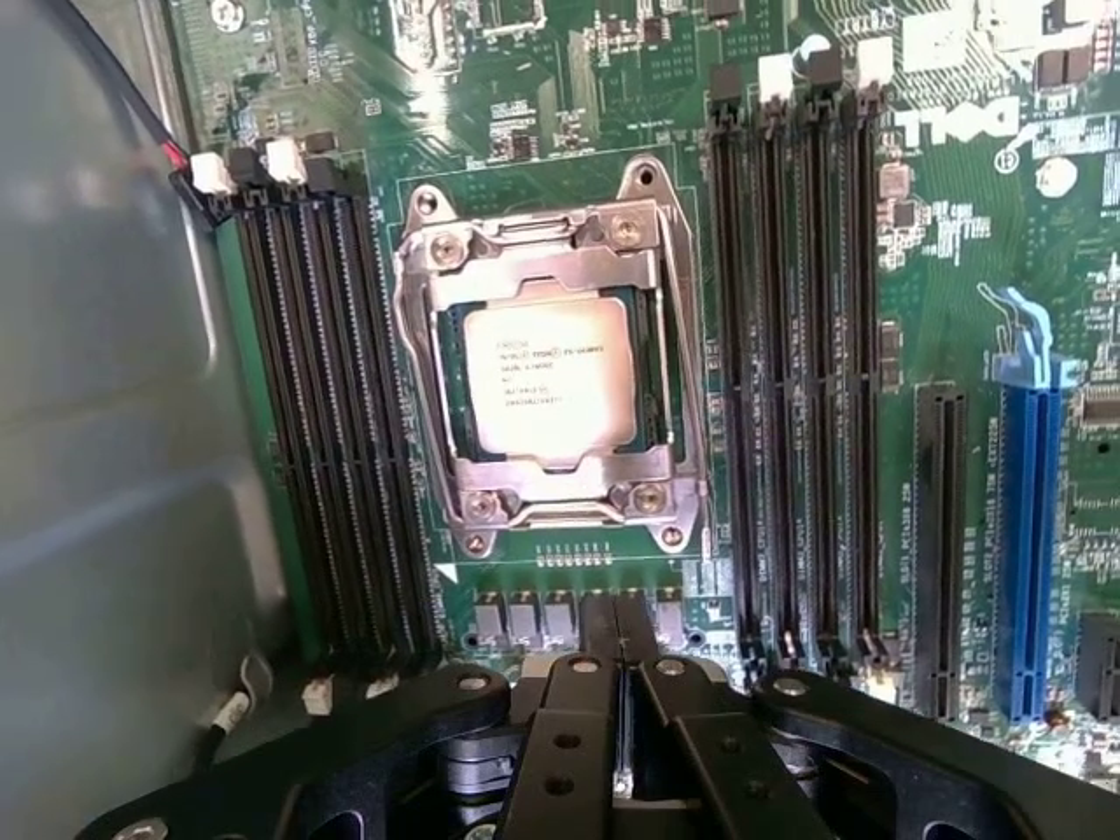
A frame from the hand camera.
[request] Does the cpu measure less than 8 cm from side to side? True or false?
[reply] true
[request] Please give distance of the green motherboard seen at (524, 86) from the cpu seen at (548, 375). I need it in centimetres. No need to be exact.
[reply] About 7 cm apart.
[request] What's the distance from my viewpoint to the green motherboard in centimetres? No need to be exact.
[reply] 17 cm.
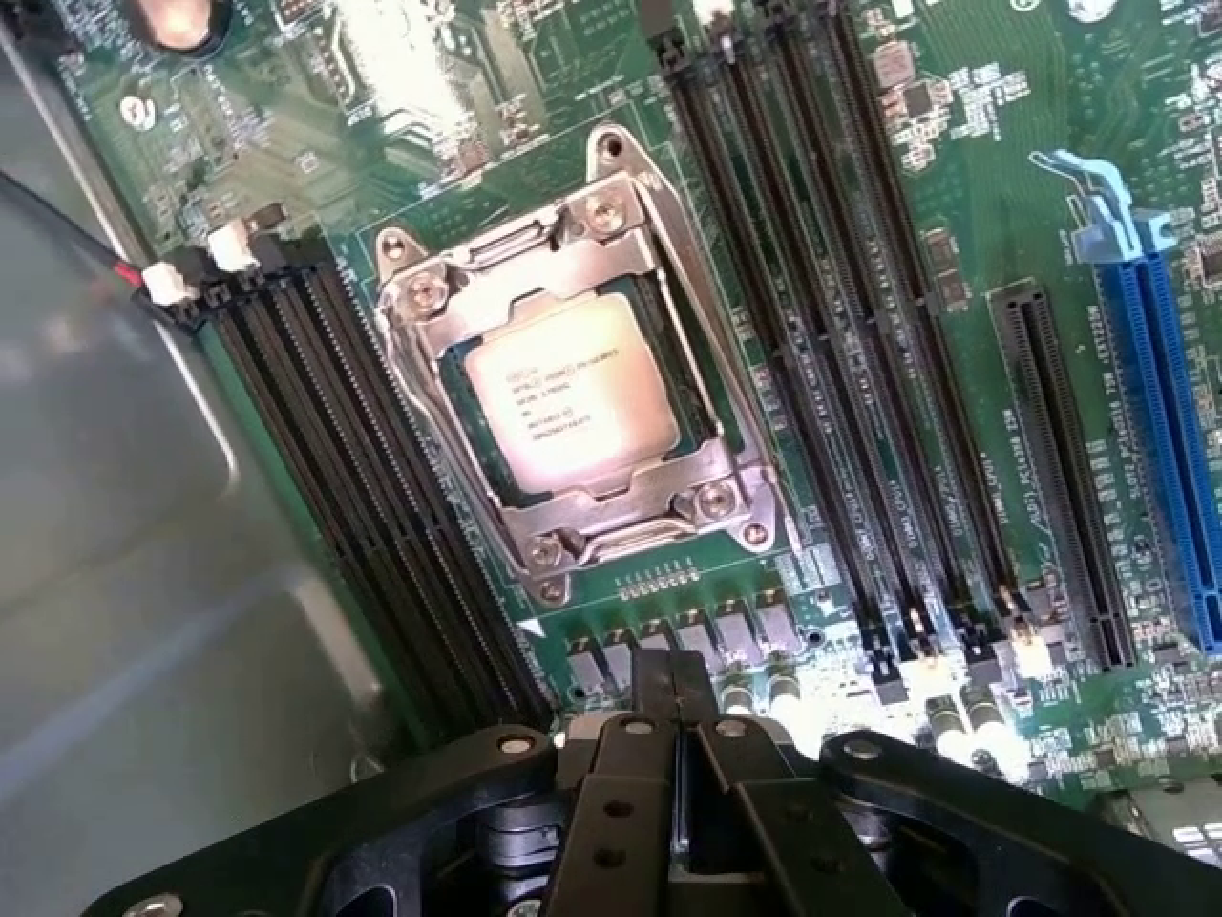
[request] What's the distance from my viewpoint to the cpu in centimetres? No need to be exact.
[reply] 17 cm.
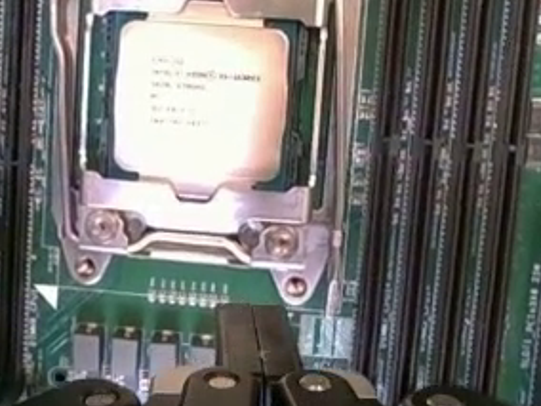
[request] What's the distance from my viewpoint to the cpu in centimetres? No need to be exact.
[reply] 19 cm.
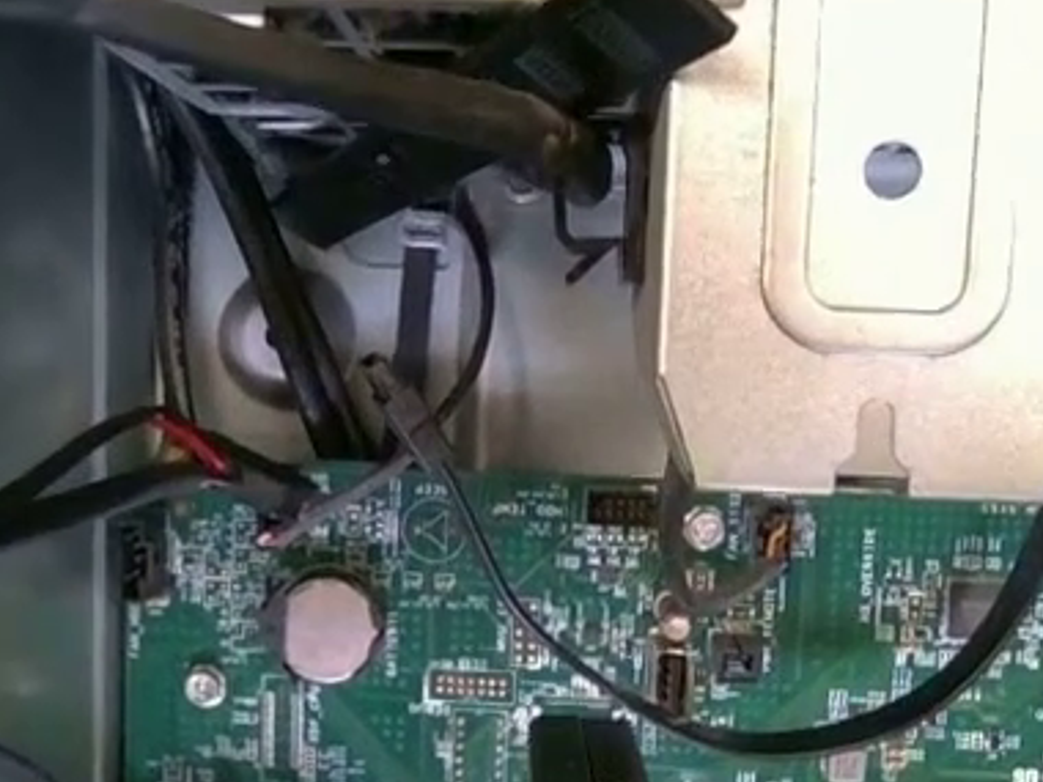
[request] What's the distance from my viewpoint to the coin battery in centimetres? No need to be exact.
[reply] 20 cm.
